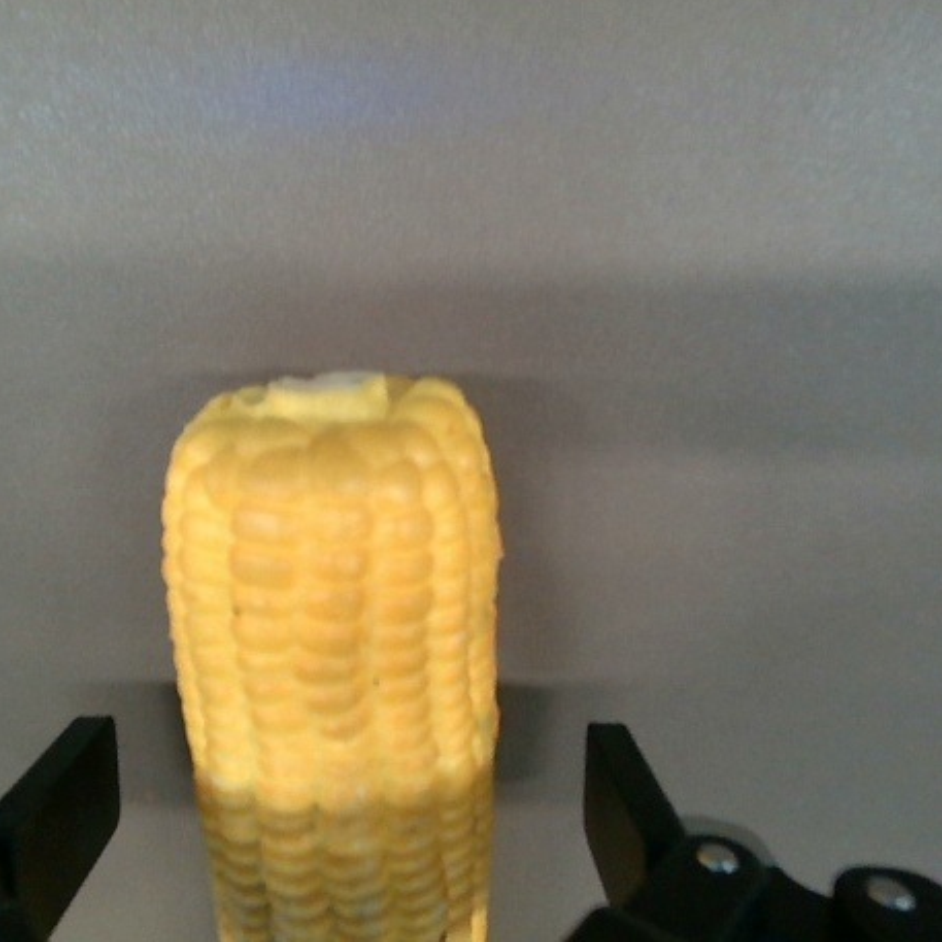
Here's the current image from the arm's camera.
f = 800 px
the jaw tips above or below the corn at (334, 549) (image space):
below
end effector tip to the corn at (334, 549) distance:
8.2 cm
